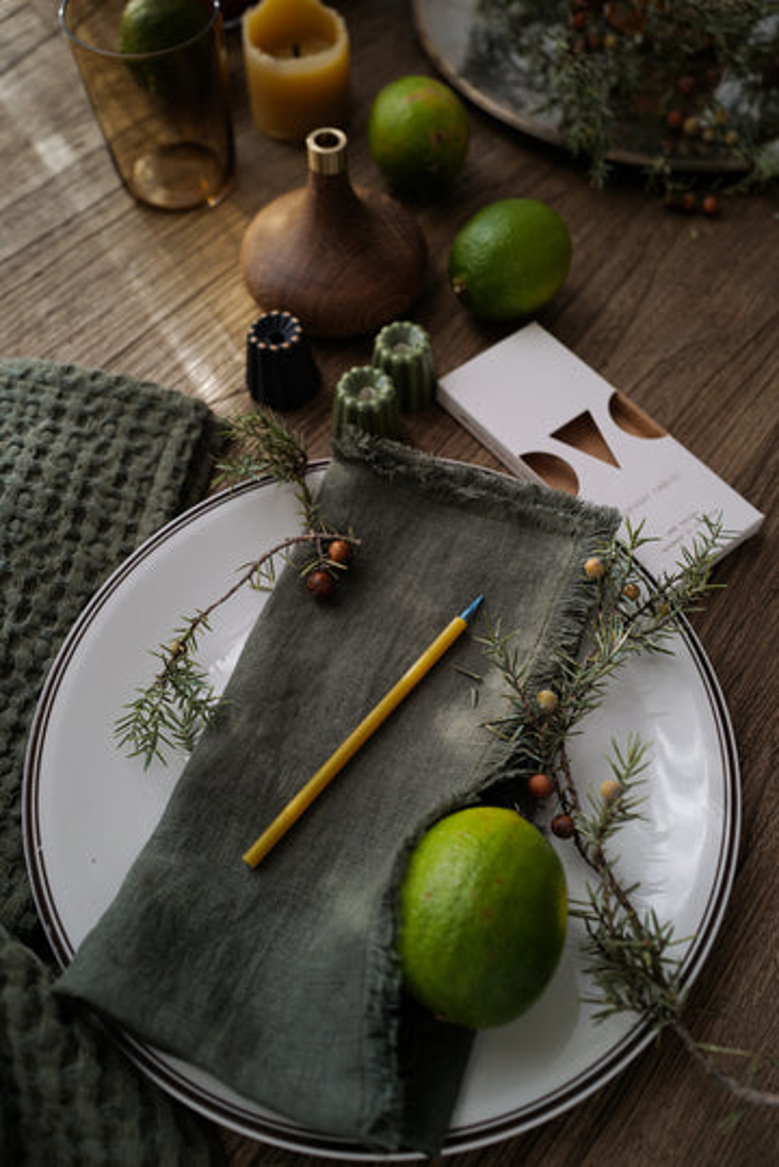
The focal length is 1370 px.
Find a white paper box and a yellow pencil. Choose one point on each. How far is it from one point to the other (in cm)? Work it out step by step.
White paper box: at (589, 444), depth ≈ 60.8 cm
Yellow pencil: at (358, 737), depth ≈ 49.8 cm
Difference across the image ≈ 15.5 cm
Depth difference = 60.8 - 49.8 = 11.0 cm
Distance = √(difference across the image² + depth difference²) = √(15.5² + 11.0²) = 19.0 cm
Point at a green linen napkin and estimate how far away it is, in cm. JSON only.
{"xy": [345, 858], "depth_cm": 47.8}
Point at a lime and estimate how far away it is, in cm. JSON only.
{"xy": [481, 916], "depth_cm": 43.0}
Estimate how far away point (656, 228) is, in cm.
70.1
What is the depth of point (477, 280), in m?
0.626
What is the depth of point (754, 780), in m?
0.531
